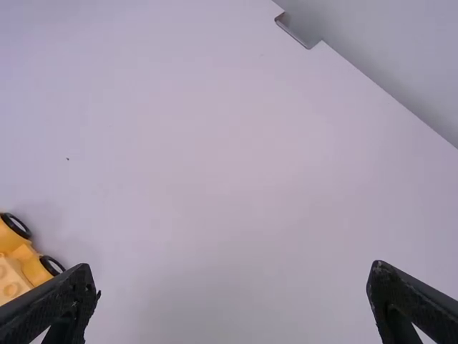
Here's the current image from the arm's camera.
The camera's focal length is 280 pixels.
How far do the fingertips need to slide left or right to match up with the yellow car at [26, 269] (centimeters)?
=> 15.0 cm to the left to line up with the yellow car at [26, 269].
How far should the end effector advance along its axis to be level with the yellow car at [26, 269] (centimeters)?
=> Around 8.1 cm forward.
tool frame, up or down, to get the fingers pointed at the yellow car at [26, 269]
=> To aim directly at the yellow car at [26, 269], the end effector must shift, in its own frame, down.
